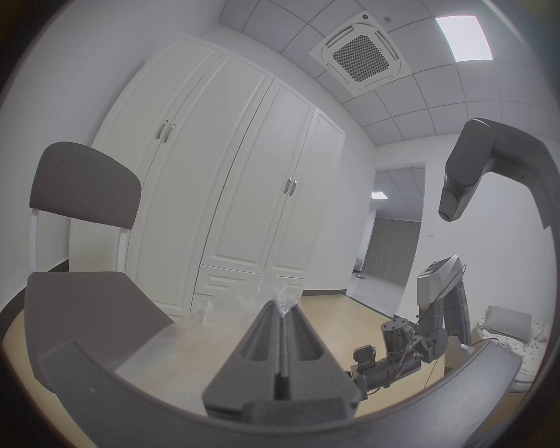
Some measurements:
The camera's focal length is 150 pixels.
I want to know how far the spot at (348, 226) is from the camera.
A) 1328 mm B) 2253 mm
B)
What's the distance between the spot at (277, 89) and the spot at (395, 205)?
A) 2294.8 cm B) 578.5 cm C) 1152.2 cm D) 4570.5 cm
B)
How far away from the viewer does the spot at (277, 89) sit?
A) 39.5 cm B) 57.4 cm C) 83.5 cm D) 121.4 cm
C)
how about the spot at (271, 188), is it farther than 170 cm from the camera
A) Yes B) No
B)
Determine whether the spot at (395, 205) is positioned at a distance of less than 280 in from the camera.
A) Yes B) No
A)
